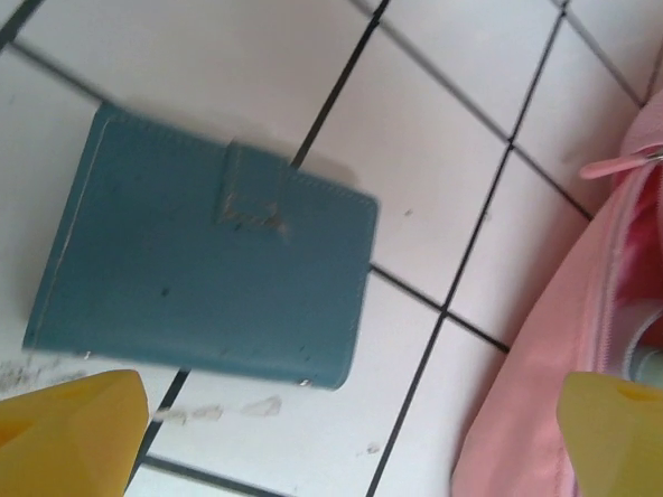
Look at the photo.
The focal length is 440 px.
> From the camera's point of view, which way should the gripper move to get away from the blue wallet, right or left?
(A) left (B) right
B
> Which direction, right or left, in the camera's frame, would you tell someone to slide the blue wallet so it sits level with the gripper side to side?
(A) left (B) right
B
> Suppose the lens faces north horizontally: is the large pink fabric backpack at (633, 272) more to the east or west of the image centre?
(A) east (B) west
A
